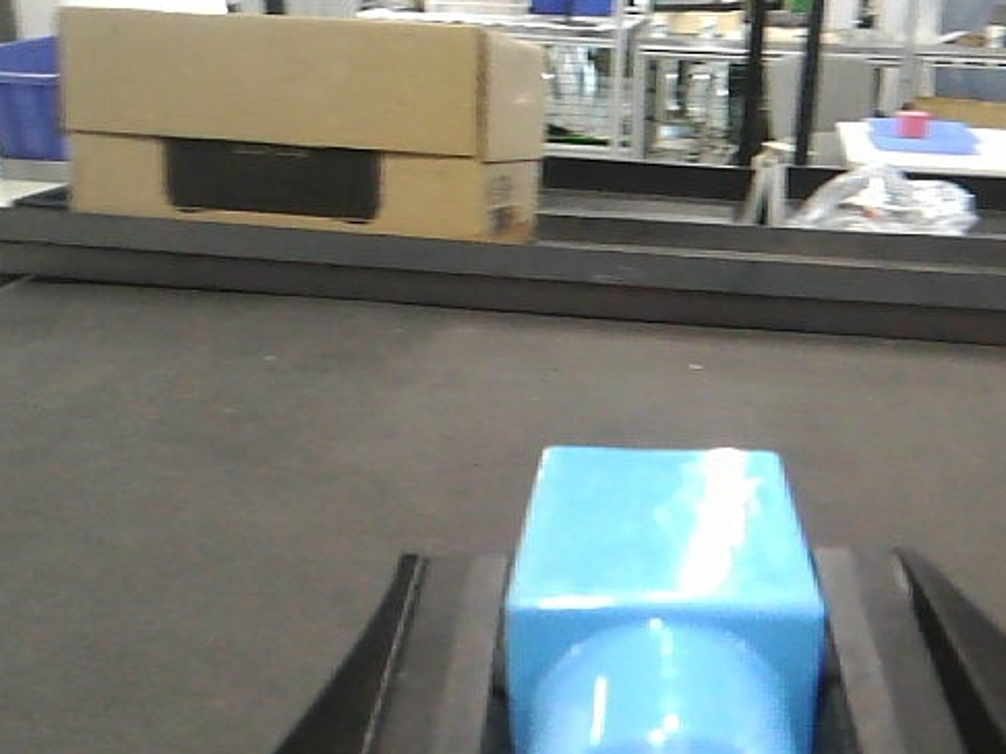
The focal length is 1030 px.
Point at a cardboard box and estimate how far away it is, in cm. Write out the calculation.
Location: (286, 123)
Edge pixels: (292, 227), (305, 16)
Span in pixels = √((305 - 292)² + (227 - 16)²) = 211 px
Real span ≈ 21.7 cm
Depth = focal length × real span / span in pixels = 1030 × 21.7 / 211 = 105.9 cm
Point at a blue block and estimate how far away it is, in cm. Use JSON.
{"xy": [661, 510], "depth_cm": 11.2}
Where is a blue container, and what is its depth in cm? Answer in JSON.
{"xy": [25, 94], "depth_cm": 168.7}
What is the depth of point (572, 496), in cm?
11.6
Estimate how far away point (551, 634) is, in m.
0.095
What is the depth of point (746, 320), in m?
1.052
